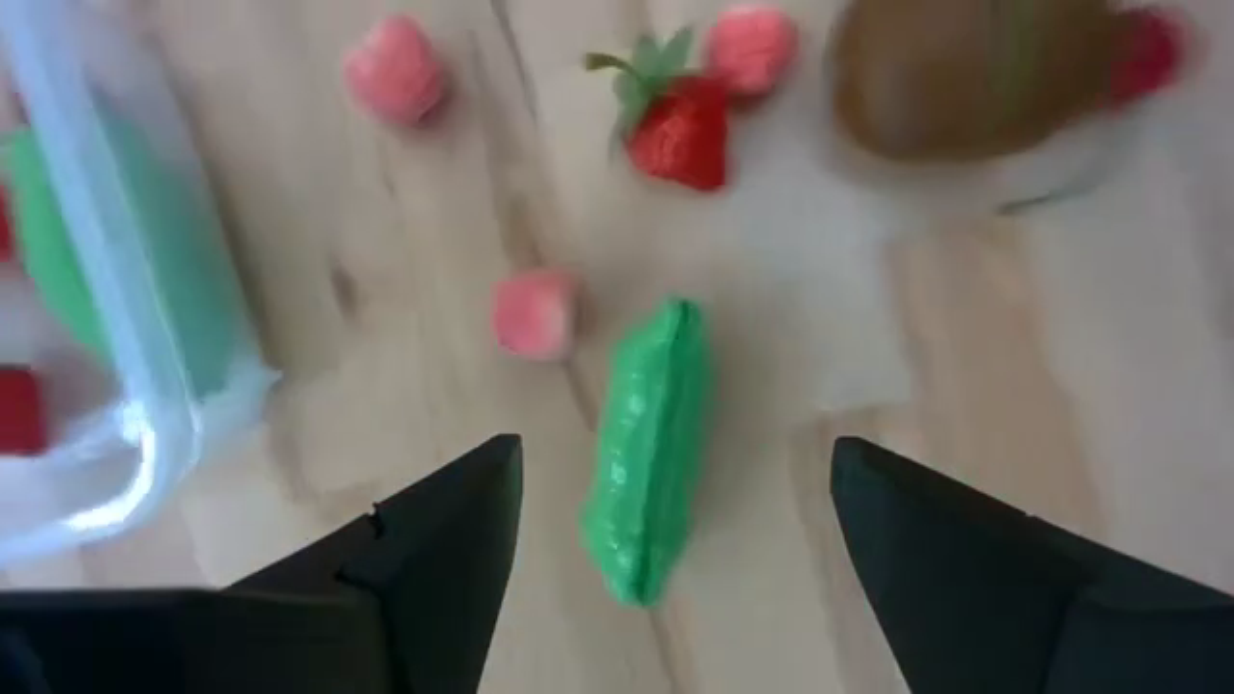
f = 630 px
How much is the width of the green pod at (652,425)? Roughly is fine.
Answer:
31 mm
wondering how long the green pod at (652,425) is
Roughly is fine.
Answer:
95 mm
Estimate the distance between the camera and the green pod at (652,425). Roughly is fine.
Answer:
190 mm
